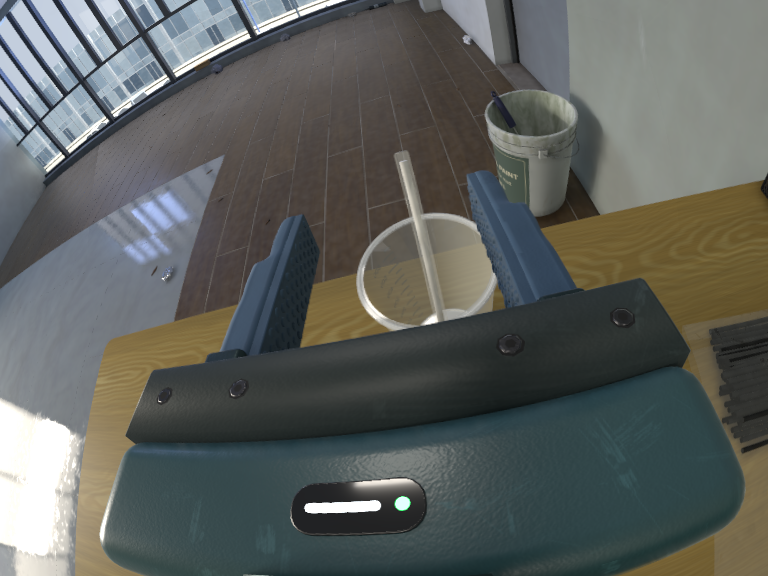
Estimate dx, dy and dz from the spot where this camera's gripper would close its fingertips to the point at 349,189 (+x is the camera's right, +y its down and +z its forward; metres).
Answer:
(-0.165, -0.437, 1.597)

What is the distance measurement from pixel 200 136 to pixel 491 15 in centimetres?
246.1

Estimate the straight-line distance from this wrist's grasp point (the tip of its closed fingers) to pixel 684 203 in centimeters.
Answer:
44.9

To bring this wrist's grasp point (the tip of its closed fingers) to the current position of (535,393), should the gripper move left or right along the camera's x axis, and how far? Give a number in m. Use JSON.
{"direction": "right", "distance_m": 0.020}

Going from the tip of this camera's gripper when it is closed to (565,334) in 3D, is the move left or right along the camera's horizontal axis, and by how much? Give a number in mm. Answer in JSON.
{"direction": "right", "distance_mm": 28}

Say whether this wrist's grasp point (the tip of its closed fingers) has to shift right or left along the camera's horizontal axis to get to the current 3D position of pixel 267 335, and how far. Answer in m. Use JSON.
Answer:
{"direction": "left", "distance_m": 0.034}

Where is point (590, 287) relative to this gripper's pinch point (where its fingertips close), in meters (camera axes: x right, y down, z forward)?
(0.215, 0.029, 0.208)

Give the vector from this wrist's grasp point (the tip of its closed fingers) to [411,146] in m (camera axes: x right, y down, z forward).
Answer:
(0.136, -0.678, 1.651)

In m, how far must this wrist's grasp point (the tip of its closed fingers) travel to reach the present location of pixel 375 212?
1.487

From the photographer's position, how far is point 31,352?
202.3cm

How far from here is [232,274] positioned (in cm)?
167.0

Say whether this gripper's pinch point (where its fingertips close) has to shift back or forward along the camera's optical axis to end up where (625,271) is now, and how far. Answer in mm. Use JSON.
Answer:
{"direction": "forward", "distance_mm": 204}

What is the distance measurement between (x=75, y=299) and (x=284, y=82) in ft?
8.039

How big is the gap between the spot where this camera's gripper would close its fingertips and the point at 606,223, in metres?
0.360

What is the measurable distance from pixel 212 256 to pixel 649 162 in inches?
74.28

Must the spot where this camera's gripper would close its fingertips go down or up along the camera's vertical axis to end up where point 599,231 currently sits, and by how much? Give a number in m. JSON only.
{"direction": "up", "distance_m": 0.036}

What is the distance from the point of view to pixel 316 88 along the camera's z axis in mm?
2575

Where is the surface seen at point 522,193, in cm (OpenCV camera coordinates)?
(49.7, -33.9, 126.8)

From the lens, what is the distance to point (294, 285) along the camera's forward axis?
0.124 meters

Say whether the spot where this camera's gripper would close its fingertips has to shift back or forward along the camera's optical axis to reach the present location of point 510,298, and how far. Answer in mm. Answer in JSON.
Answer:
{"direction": "back", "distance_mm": 55}
